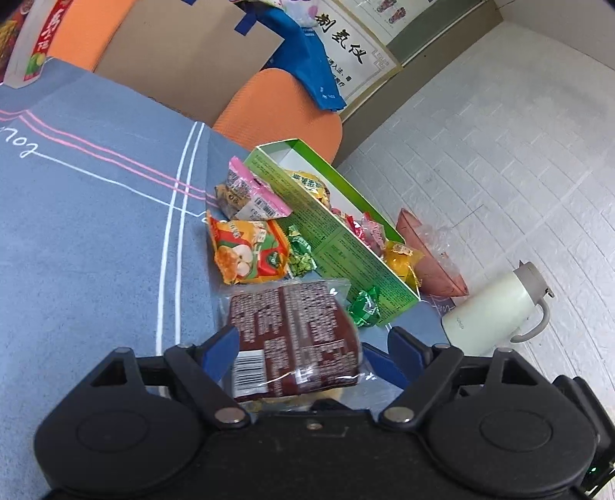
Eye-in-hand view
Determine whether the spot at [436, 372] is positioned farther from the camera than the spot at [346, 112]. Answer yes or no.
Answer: No
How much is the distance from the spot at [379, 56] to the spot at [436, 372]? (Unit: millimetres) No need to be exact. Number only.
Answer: 1132
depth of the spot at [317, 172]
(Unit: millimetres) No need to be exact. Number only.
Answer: 488
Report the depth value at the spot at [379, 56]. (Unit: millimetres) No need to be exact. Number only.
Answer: 846
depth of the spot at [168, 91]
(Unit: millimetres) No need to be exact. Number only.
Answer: 564
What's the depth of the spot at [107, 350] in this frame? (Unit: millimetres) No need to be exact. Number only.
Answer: 123
